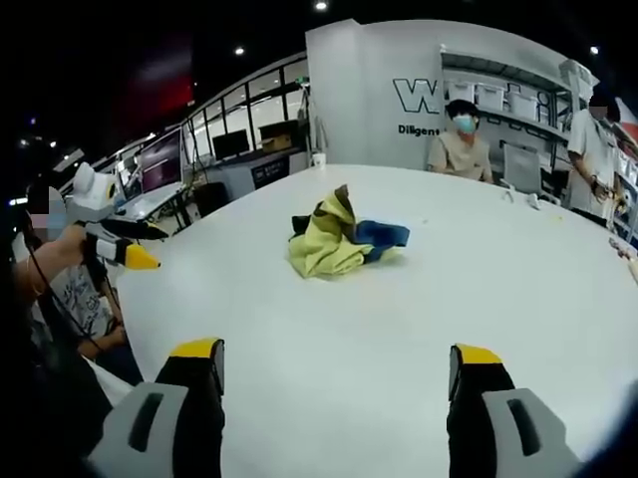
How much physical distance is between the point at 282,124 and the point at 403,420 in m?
3.779

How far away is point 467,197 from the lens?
1.985ft

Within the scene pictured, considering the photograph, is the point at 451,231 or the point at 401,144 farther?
the point at 401,144

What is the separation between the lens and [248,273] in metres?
0.379

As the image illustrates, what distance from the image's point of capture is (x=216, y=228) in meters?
0.585

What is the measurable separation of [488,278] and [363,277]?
229 millimetres

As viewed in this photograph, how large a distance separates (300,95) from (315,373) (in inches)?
156.45

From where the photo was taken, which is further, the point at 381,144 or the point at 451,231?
the point at 381,144

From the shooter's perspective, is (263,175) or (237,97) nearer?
(263,175)

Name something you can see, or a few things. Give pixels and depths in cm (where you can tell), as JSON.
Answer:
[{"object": "garment", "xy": [339, 239], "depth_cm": 38.3}, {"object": "standing person", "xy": [590, 139]}, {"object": "seated person", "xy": [461, 139], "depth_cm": 104.5}]

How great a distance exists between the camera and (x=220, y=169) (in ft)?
7.568

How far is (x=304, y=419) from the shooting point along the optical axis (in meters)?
0.160

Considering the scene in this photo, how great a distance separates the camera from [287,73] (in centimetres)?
276.5

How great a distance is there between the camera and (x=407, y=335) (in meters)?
0.237

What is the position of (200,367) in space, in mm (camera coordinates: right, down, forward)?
(-56, 52, 68)

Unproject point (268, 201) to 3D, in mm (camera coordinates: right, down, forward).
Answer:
(-218, -169, 722)

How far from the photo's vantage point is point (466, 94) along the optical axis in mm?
1233

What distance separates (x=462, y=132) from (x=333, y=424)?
1530mm
